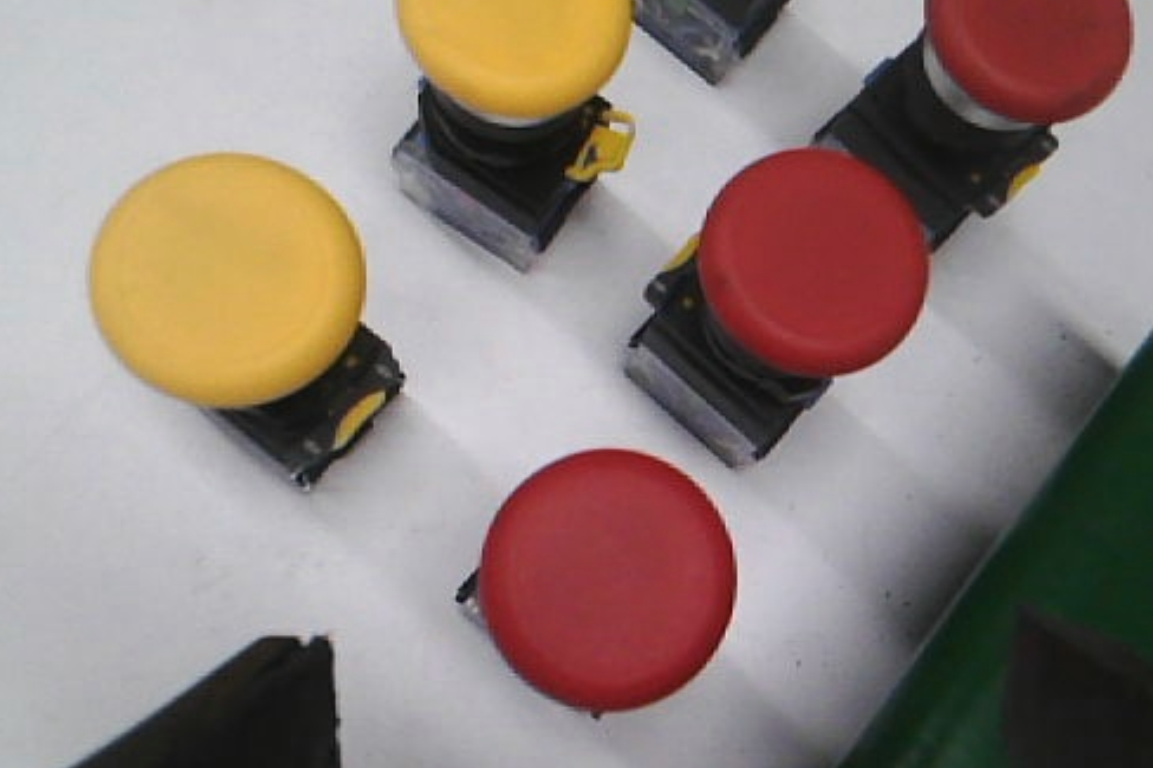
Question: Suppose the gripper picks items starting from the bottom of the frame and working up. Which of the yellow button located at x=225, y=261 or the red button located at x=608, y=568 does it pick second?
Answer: The yellow button

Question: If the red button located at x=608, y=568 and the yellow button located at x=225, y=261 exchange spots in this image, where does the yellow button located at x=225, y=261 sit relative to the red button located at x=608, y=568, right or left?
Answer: Right

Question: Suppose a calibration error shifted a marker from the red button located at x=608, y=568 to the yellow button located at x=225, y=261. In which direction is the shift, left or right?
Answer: Left

